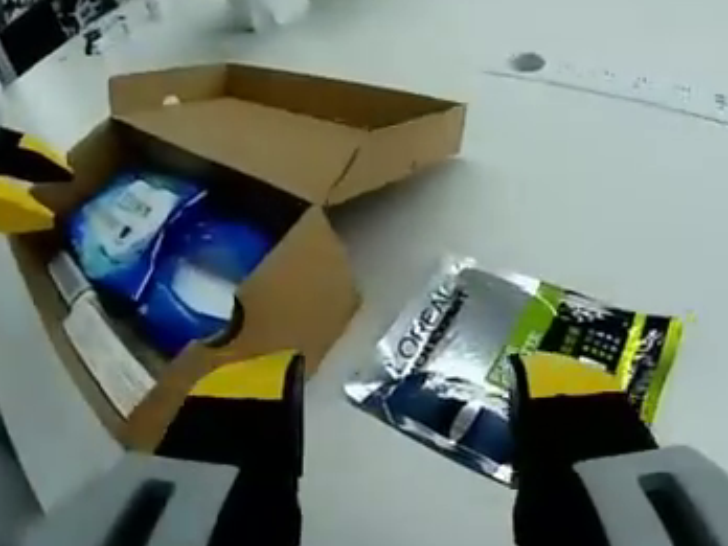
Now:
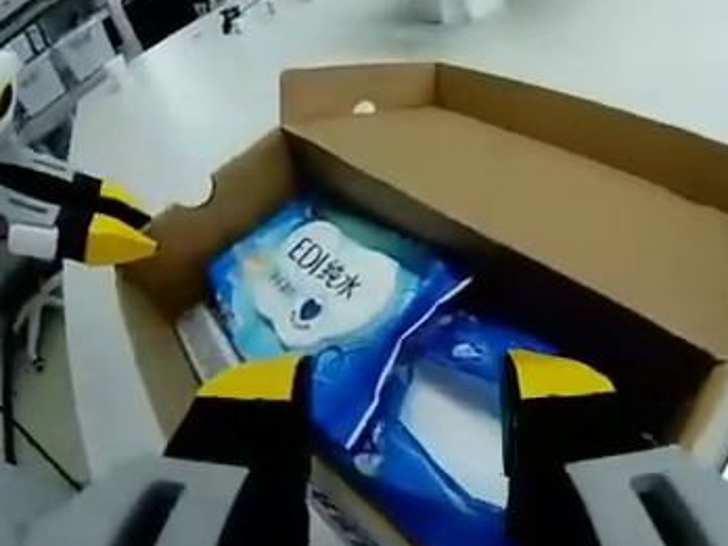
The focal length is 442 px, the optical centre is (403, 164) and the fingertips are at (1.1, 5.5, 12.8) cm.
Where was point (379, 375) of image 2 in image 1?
[151, 256]
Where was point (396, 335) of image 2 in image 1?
[164, 230]
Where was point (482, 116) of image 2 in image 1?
[251, 98]
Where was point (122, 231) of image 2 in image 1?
[16, 196]
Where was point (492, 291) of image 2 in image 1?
[229, 202]
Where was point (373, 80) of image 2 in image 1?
[177, 80]
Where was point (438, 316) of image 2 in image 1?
[184, 215]
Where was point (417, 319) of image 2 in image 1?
[172, 217]
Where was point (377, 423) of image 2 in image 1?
[150, 284]
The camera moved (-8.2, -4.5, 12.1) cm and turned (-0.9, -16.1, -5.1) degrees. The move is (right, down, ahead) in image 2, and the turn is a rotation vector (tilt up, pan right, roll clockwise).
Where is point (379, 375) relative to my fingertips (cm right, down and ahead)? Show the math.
Same point in image 1: (151, 256)
Lens distortion: significant, but it mostly cancels in the depth
Without the rotation = (151, 256) rotated by (0.9, 16.1, 5.1) degrees = (291, 224)
Parallax in y = 224 - 375 = -151 px
Pixels from centre = 224 - 164 = 60 px
Depth = (focal length * move down - pixels from centre * move ahead) / parallax = (442 * (-4.5) - 60 * 12.1) / (-151) = (-1989 - 726) / (-151) = -2715 / (-151) = 18.0 cm
Right of the camera ~ -1.0 cm
Down from the camera ~ 9.4 cm
Offset = (right, down, depth) - fingertips = (-1.0, 9.4, 18.0) - (1.1, 5.5, 12.8) = (-2.1, 3.9, 5.2) cm
Between the fingers? no
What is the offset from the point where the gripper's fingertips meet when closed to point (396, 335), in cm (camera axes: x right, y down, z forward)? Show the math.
Same point in image 1: (164, 230)
Lens distortion: significant, but it mostly cancels in the depth
Without the rotation = (164, 230) rotated by (0.9, 16.1, 5.1) degrees = (303, 202)
Parallax in y = 202 - 335 = -133 px
Pixels from centre = 202 - 164 = 38 px
Depth = (focal length * move down - pixels from centre * move ahead) / parallax = (442 * (-4.5) - 38 * 12.1) / (-133) = (-1989 - 459.8) / (-133) = -2448.8 / (-133) = 18.4 cm
Right of the camera ~ -0.3 cm
Down from the camera ~ 7.5 cm
Offset = (right, down, depth) - fingertips = (-0.3, 7.5, 18.4) - (1.1, 5.5, 12.8) = (-1.4, 2.0, 5.6) cm
Between the fingers? no
